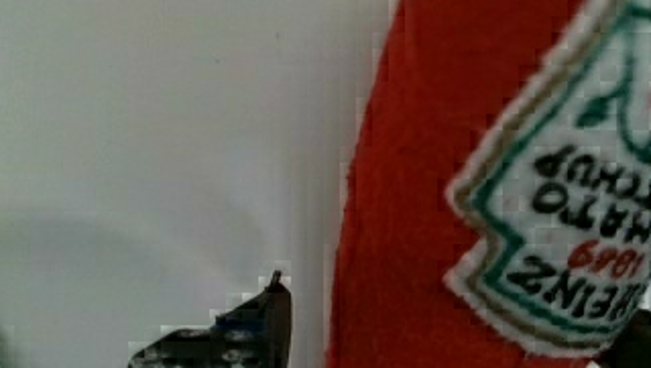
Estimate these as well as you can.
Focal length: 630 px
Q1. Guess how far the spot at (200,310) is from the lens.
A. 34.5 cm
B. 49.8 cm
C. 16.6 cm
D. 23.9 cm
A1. C. 16.6 cm

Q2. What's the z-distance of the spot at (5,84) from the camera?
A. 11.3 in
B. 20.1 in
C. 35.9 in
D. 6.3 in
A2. D. 6.3 in

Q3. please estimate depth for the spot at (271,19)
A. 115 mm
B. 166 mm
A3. B. 166 mm

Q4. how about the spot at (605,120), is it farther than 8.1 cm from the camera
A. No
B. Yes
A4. B. Yes

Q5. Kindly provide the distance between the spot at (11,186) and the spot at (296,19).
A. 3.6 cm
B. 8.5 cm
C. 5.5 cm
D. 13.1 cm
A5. B. 8.5 cm

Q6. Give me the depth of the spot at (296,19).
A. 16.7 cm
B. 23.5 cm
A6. A. 16.7 cm

